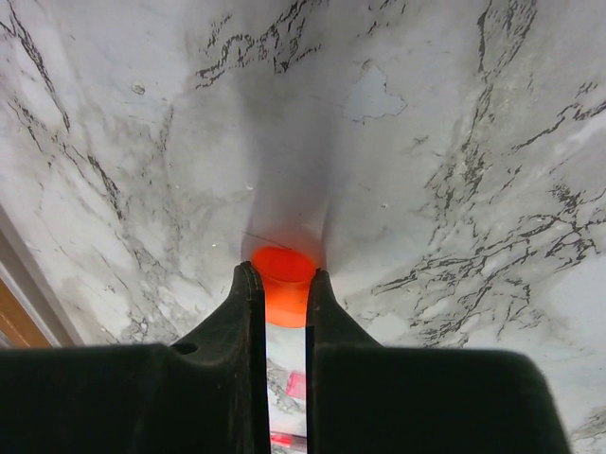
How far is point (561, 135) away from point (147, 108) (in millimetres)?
114

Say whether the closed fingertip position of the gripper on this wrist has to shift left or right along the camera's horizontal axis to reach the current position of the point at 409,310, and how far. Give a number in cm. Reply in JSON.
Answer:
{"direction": "right", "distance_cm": 5.1}

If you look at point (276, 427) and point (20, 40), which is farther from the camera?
point (276, 427)

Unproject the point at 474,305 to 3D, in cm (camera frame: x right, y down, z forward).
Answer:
(6.9, 3.1, 15.1)

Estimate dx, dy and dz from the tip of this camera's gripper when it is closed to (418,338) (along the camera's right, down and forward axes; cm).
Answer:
(6.0, 3.2, 2.7)

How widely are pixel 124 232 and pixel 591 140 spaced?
0.163m

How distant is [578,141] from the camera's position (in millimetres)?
95

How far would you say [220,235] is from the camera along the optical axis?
146mm

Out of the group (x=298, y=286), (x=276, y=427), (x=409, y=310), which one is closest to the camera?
(x=298, y=286)

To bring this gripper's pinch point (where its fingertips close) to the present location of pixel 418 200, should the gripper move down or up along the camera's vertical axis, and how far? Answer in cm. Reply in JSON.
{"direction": "up", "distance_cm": 2.9}

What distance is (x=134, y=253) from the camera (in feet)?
0.542

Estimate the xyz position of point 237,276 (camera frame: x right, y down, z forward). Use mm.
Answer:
(-24, 16, 130)

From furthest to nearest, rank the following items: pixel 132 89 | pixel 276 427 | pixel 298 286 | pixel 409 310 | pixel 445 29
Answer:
pixel 276 427, pixel 409 310, pixel 298 286, pixel 132 89, pixel 445 29

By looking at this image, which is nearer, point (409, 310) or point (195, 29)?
point (195, 29)

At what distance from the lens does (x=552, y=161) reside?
0.100 m

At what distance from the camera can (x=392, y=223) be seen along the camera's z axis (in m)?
0.126

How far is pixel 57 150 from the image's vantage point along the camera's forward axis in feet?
0.419

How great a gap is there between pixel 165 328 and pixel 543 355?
0.214 meters

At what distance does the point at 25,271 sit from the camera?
0.196 meters

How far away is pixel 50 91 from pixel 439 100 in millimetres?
113

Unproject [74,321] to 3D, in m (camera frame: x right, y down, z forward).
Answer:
(-0.145, 0.057, 0.231)

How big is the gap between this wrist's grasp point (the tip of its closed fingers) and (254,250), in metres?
0.019

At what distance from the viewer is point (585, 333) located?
0.500ft

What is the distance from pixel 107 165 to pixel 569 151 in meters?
0.143

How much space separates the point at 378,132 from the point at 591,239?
3.09 inches

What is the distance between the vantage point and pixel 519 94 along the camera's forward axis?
8.9 centimetres
